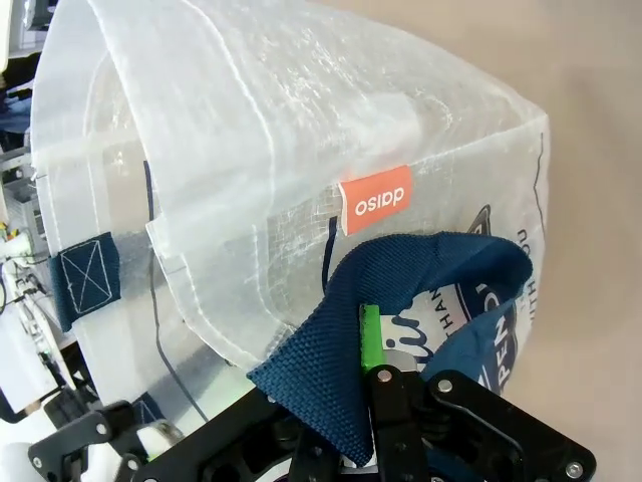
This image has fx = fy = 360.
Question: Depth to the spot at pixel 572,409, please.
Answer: 0.331 m.

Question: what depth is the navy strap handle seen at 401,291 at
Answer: 0.135 m.

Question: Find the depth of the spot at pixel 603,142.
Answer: 0.240 m.

